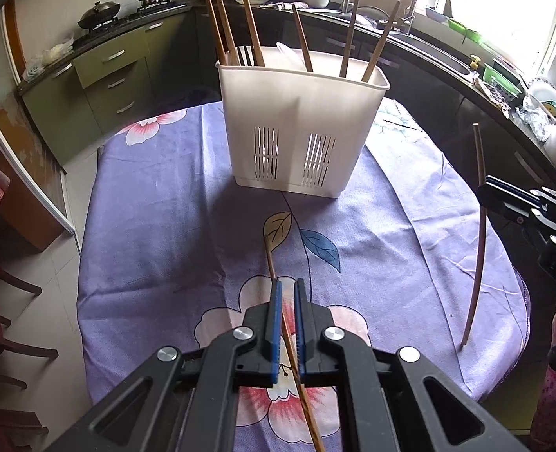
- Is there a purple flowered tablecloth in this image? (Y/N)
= Y
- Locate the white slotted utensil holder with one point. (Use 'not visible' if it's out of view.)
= column 302, row 127
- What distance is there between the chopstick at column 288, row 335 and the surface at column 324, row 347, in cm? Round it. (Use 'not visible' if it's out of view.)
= 14
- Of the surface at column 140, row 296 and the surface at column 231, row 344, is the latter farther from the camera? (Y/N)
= N
